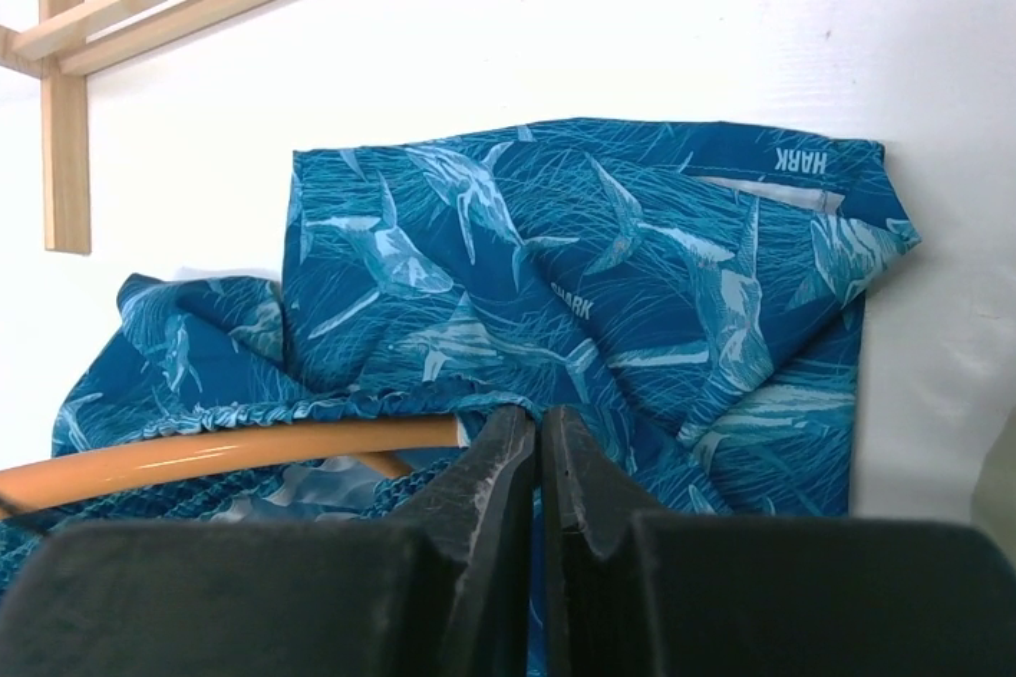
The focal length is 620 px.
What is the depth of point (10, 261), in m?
0.497
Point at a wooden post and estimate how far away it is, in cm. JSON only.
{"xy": [62, 89], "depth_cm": 44.5}
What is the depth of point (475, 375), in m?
0.293
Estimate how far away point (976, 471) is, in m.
0.229
